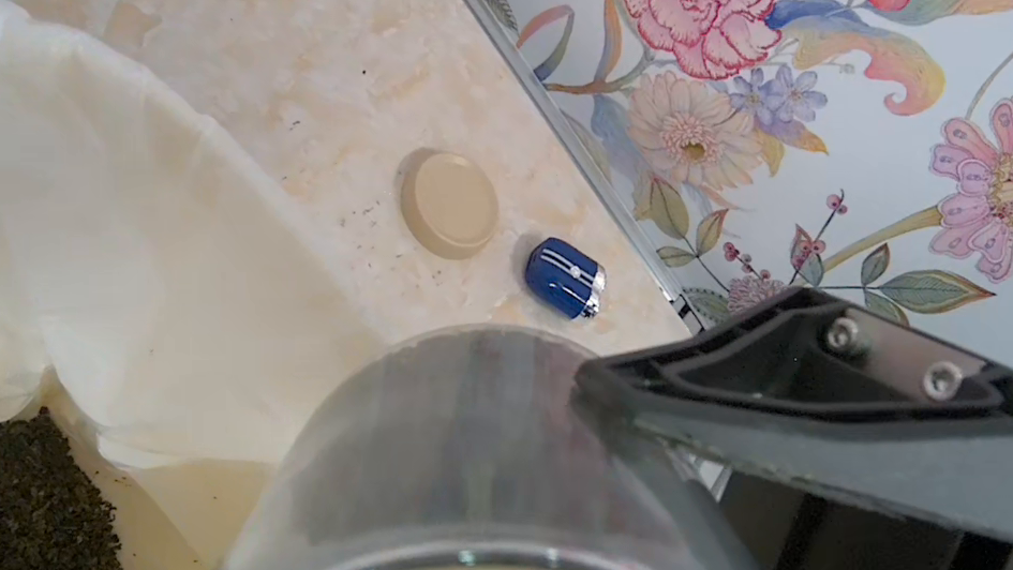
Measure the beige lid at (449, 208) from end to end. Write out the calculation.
Physical size: about 8.5 cm
Opposite edges: (449, 153), (449, 257)
Apparent size = 257 - 153 = 104 px
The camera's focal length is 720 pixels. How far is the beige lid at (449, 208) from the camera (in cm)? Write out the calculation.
Distance = focal length * physical size / apparent size = 720 * 8.5 / 104 = 58.8 cm
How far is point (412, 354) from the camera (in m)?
0.13
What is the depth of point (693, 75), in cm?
66.6
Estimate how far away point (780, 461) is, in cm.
11.0
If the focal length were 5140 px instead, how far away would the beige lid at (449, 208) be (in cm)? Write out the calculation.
Distance = focal length * physical size / apparent size = 5140 * 8.5 / 104 = 420.1 cm
